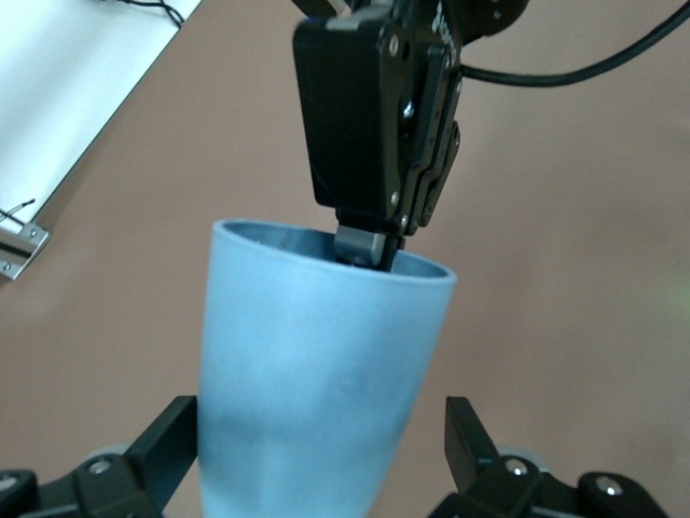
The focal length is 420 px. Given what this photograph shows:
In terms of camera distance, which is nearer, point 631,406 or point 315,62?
point 315,62

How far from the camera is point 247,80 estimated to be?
67.5 cm

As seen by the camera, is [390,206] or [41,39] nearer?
[390,206]

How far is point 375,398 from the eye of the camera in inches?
5.37

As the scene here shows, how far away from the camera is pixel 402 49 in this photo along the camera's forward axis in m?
0.149

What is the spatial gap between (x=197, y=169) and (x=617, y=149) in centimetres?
65.8

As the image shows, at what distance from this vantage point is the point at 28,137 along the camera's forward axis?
62.1 cm

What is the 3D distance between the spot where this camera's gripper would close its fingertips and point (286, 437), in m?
0.035

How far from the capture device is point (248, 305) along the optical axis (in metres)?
0.124

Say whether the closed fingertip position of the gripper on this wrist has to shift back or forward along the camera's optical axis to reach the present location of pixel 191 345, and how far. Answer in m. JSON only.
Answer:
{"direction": "forward", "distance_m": 0.414}

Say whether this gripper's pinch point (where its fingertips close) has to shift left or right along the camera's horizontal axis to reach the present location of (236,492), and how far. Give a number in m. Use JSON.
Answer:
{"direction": "left", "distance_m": 0.027}

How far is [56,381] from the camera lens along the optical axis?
22.19 inches

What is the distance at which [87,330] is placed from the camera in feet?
1.902

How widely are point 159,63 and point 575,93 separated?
68.3 centimetres

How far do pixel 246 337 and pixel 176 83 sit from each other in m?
0.675

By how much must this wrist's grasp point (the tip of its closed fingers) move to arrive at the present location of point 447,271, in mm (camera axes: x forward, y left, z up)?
(5, -51, 59)

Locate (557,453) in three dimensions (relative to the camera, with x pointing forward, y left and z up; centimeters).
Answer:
(55.4, -28.0, -25.4)

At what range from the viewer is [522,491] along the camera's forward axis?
0.096m

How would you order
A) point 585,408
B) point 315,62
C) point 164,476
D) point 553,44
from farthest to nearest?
point 553,44 → point 585,408 → point 315,62 → point 164,476

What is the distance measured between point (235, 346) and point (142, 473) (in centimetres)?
4.1

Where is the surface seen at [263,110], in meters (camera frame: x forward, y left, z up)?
(0.663, 0.135, 0.243)

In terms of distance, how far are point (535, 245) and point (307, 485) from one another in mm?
570

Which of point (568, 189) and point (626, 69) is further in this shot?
point (626, 69)

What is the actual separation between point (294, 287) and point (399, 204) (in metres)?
0.084

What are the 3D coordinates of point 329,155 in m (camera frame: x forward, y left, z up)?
(0.173, 0.008, 0.045)

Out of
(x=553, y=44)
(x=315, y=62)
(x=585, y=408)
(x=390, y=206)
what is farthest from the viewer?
(x=553, y=44)

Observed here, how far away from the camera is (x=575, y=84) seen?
2.233ft
